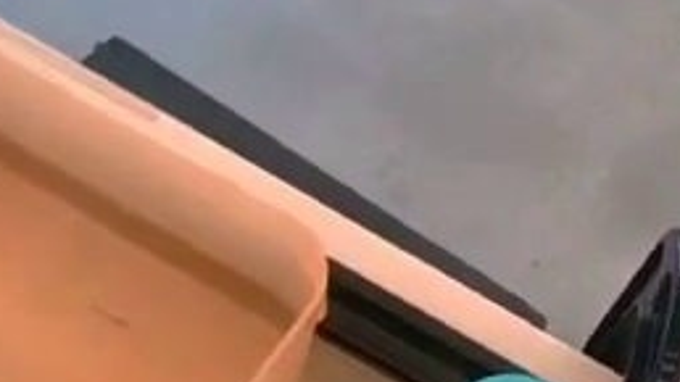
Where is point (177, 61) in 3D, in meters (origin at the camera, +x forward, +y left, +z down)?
(1.465, 0.246, -0.198)

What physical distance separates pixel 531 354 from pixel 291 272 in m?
0.086

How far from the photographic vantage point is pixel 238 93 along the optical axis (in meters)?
1.434

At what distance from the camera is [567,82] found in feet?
4.789

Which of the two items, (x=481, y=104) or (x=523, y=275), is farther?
(x=481, y=104)

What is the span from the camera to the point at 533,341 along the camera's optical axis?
11.30 inches

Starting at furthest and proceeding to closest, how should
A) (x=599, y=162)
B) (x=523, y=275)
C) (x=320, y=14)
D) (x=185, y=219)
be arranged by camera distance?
(x=320, y=14)
(x=599, y=162)
(x=523, y=275)
(x=185, y=219)

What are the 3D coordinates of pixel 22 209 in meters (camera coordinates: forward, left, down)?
(0.318, 0.106, 0.008)

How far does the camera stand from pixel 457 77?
146.0 centimetres

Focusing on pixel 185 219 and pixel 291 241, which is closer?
pixel 291 241

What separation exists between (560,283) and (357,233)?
101.2 centimetres

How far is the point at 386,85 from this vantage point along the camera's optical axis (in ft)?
4.746

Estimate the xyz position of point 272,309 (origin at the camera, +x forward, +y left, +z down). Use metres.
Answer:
(0.292, 0.021, 0.040)

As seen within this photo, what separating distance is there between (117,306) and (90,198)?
1.56 inches

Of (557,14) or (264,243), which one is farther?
(557,14)

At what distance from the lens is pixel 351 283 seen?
0.935ft

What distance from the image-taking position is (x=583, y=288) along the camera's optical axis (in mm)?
1253

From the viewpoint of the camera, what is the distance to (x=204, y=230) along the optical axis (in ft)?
0.926

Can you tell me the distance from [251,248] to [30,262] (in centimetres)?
8.5

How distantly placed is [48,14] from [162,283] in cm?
130.0

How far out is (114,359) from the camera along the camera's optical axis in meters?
0.290

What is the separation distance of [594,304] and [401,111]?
44.2cm

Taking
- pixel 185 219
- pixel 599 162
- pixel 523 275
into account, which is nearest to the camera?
pixel 185 219
